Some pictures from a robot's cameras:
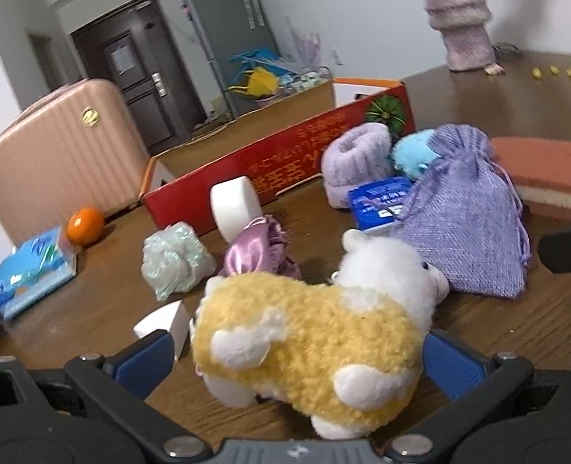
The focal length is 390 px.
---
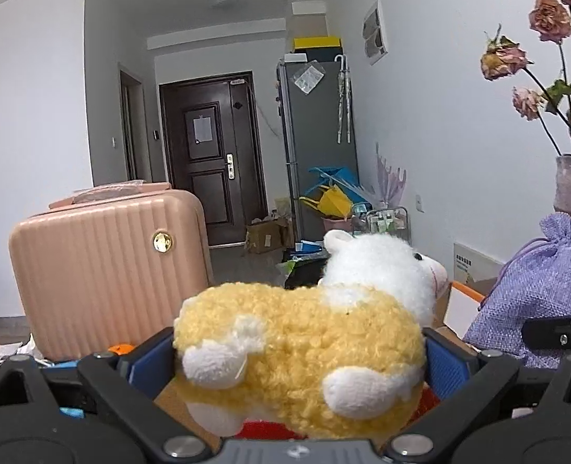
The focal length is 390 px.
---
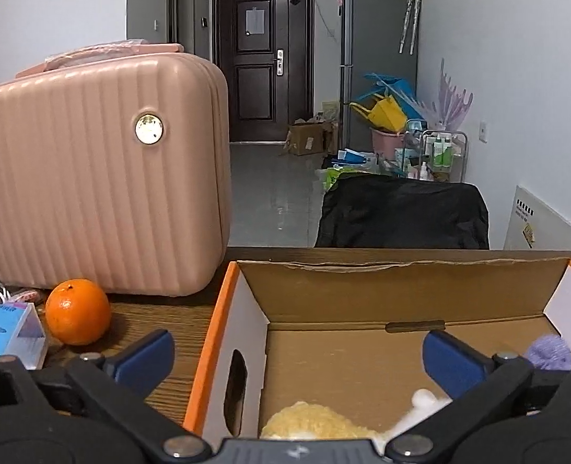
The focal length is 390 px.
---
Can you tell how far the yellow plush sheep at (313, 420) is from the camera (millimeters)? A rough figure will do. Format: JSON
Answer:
{"value_mm": 186}
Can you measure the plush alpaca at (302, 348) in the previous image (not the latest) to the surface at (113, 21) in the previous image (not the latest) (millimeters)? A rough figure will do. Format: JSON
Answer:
{"value_mm": 3693}
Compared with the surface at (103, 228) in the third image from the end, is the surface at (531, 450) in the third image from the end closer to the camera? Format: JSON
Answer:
{"value": true}
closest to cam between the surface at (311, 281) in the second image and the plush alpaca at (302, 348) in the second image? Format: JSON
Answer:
{"value": "plush alpaca at (302, 348) in the second image"}
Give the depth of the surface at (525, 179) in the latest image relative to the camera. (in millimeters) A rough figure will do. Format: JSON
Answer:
{"value_mm": 1226}
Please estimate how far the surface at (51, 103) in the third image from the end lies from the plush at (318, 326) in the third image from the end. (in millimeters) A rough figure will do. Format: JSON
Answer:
{"value_mm": 610}
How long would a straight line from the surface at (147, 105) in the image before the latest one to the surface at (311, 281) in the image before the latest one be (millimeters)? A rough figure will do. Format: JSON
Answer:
{"value_mm": 3471}
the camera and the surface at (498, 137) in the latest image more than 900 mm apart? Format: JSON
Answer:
{"value": true}
